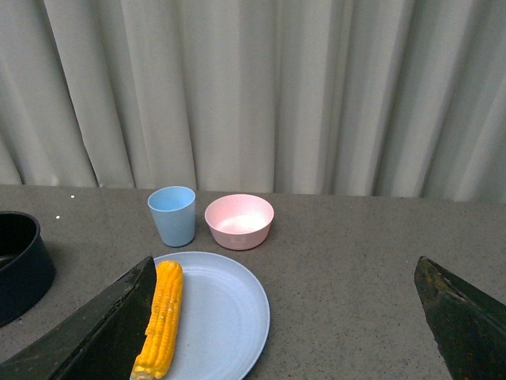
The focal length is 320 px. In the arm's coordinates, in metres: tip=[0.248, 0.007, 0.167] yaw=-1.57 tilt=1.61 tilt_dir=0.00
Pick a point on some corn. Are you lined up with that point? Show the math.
Corn: pixel (153, 360)
Spot straight below the gripper: below the picture
Error right in the picture: about -0.116 m
Error up in the picture: about 0.125 m
Picture right, in the arm's axes = (cos(yaw), sin(yaw)) = (cos(-1.57), sin(-1.57)) = (0.001, -1.000)
Picture up, in the arm's axes = (-sin(yaw), cos(yaw)) = (1.000, 0.001)
Move = error right * picture right + error up * picture up = -0.116 * (0.001, -1.000) + 0.125 * (1.000, 0.001) = (0.125, 0.116) m
Target = tip + move = (0.248, 0.007) + (0.125, 0.116) = (0.373, 0.123) m
Length of the move = sqrt(0.125^2 + 0.116^2) = 0.171 m
Lined up (within 0.02 m)? 0.171 >= 0.02, so no
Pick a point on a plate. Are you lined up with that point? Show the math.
Plate: pixel (225, 314)
Spot straight below the gripper: below the picture
Error right in the picture: about -0.052 m
Error up in the picture: about 0.214 m
Picture right, in the arm's axes = (cos(yaw), sin(yaw)) = (cos(-1.57), sin(-1.57)) = (0.001, -1.000)
Picture up, in the arm's axes = (-sin(yaw), cos(yaw)) = (1.000, 0.001)
Move = error right * picture right + error up * picture up = -0.052 * (0.001, -1.000) + 0.214 * (1.000, 0.001) = (0.214, 0.052) m
Target = tip + move = (0.248, 0.007) + (0.214, 0.052) = (0.462, 0.059) m
Length of the move = sqrt(0.214^2 + 0.052^2) = 0.220 m
Lined up (within 0.02 m)? 0.220 >= 0.02, so no
